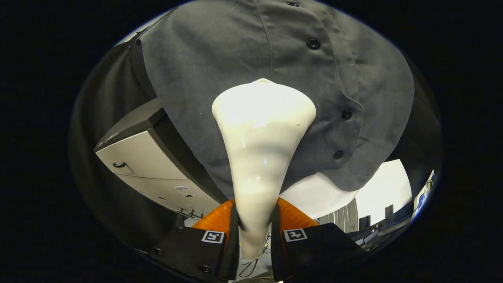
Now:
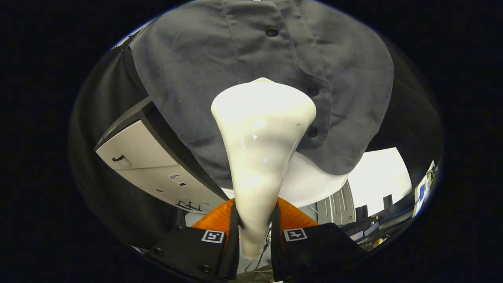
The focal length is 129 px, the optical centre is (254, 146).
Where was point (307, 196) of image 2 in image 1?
[318, 210]
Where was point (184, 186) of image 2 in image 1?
[190, 197]
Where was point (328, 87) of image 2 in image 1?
[361, 111]
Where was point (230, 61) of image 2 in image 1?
[265, 72]
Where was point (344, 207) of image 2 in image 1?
[348, 218]
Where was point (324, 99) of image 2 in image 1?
[354, 123]
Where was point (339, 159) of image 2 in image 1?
[354, 177]
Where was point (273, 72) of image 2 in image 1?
[310, 91]
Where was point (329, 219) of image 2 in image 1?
hidden
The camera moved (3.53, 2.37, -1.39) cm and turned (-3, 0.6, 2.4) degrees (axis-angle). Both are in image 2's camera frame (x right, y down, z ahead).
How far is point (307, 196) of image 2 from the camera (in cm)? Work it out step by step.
Same point in image 1: (318, 210)
Lens distortion: too large to triangulate
Depth by eye ≈ 31.5 cm
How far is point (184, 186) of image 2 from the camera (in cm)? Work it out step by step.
Same point in image 1: (190, 197)
Lens distortion: too large to triangulate
Depth by eye ≈ 37.5 cm
